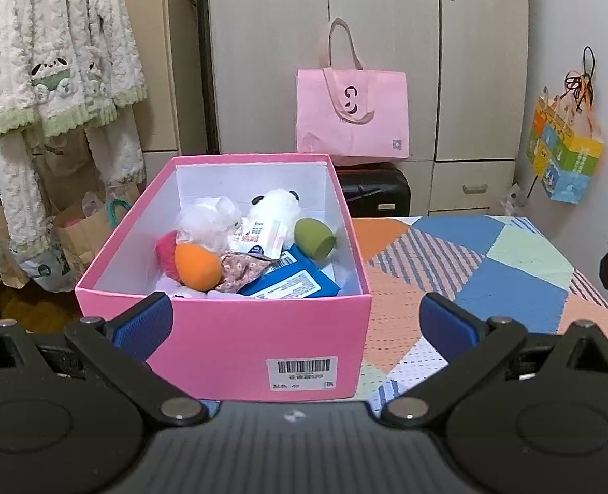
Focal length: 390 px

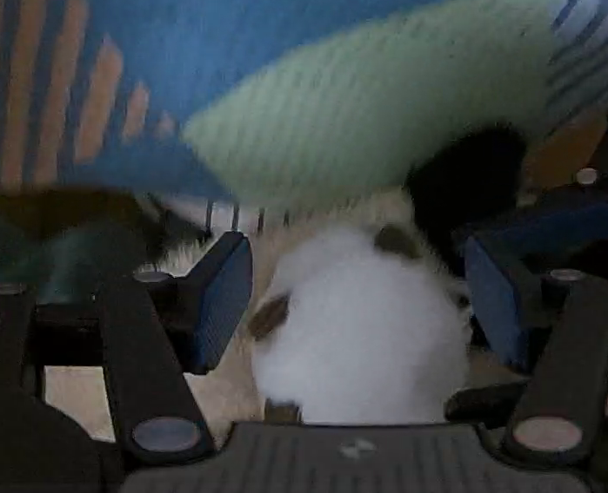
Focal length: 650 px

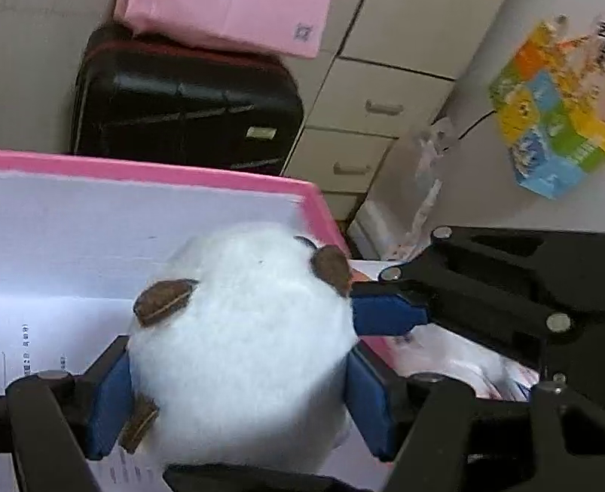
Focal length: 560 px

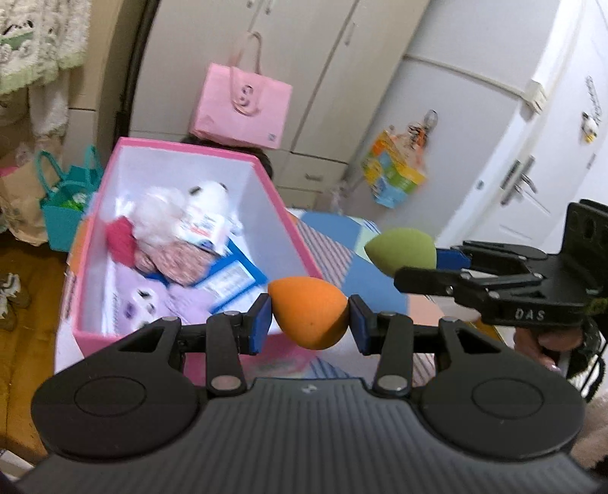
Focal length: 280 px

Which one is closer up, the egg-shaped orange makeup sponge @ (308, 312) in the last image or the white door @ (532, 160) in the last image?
egg-shaped orange makeup sponge

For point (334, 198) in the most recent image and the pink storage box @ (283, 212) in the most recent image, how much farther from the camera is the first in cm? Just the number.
107.2

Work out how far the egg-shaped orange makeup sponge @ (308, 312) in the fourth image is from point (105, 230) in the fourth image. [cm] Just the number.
25.2

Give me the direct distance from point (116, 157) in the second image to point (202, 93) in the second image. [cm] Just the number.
3.8

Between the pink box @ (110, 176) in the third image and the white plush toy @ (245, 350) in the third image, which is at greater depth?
pink box

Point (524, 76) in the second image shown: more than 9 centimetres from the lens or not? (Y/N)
Y.

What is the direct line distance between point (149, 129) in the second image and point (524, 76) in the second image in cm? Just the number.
12.8

